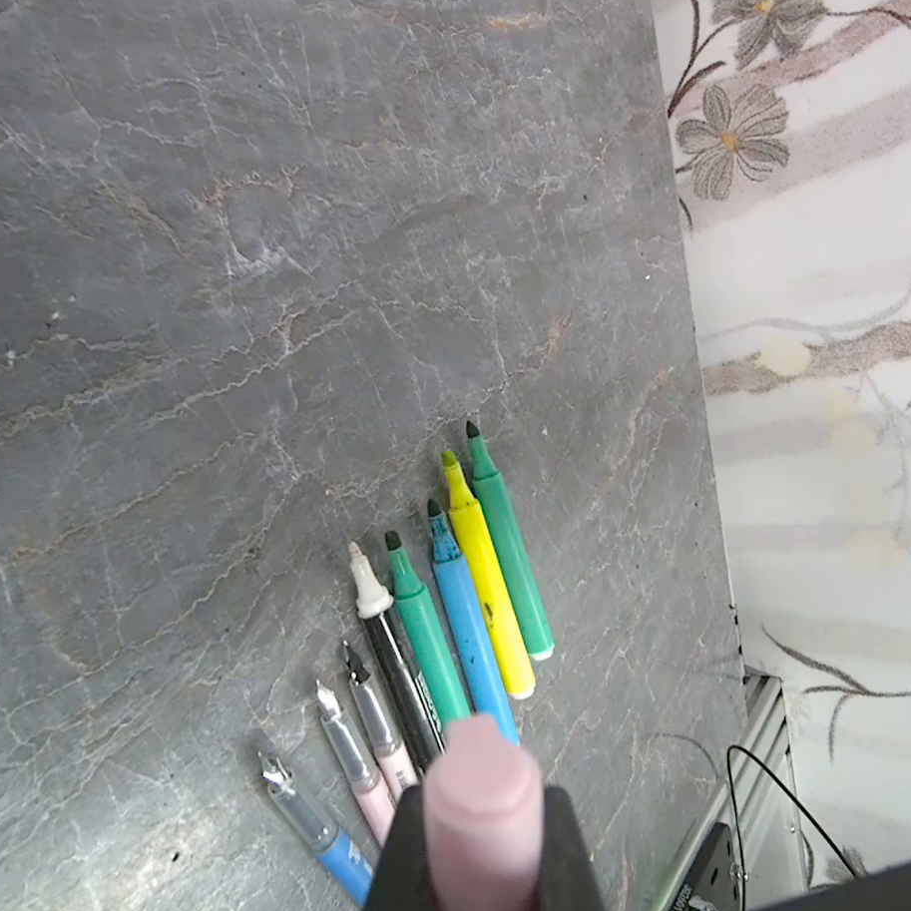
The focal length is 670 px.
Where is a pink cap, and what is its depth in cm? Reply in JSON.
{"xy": [483, 785], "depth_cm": 6.8}
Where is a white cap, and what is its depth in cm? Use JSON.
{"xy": [370, 595], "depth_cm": 25.7}
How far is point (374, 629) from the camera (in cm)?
25.7
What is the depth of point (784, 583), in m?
0.692
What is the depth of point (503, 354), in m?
0.360
